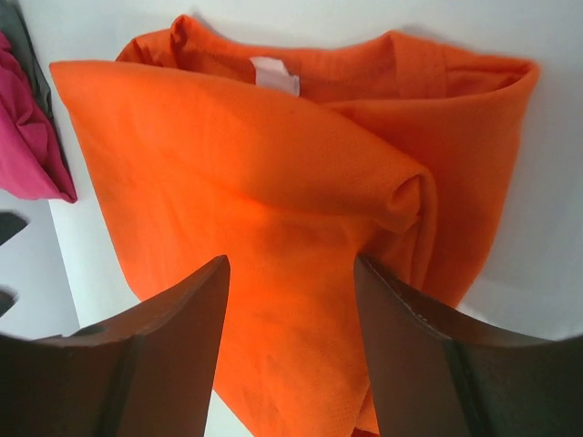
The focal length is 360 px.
(1) the white neck label at (275, 75) further than 0.4 metres from cam
Answer yes or no.
Solution: No.
(2) between point (86, 21) and the orange t-shirt at (273, 155) which is further from camera
Solution: Point (86, 21).
(3) What distance separates the pink shirt at (28, 137) from the camera in meters?
Solution: 0.423 metres.
